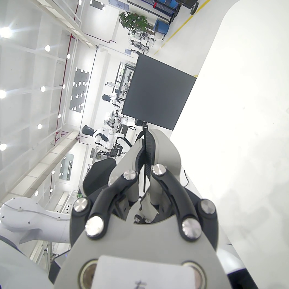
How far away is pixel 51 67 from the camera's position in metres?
4.886

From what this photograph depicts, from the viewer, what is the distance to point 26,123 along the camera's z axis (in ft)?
14.763

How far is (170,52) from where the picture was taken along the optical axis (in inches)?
140.94

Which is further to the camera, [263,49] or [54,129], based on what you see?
[54,129]

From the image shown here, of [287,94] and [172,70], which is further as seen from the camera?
[172,70]

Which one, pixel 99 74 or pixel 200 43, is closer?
pixel 200 43

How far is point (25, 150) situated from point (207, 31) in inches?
260.16

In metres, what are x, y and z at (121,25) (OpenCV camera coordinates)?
(-0.930, -5.127, 5.202)

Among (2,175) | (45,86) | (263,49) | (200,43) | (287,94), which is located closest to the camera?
(287,94)

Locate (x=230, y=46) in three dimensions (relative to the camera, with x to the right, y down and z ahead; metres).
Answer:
(0.271, -0.306, 0.386)

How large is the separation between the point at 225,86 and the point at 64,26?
22.886ft

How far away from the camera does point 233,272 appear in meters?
0.494

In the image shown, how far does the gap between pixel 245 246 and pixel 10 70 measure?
5692mm

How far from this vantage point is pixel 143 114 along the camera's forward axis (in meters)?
1.675

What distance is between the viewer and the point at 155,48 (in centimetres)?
505.0

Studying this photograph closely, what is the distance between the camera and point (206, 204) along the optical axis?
7.4 centimetres

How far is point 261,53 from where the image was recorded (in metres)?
0.284

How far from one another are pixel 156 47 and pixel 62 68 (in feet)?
14.113

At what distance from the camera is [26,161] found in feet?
16.229

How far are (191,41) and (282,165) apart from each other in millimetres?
3113

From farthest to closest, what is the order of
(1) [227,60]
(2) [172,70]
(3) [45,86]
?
(3) [45,86]
(2) [172,70]
(1) [227,60]

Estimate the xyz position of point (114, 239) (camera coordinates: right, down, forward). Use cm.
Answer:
(-1.3, 4.2, 5.8)

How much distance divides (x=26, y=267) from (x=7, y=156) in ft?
18.810
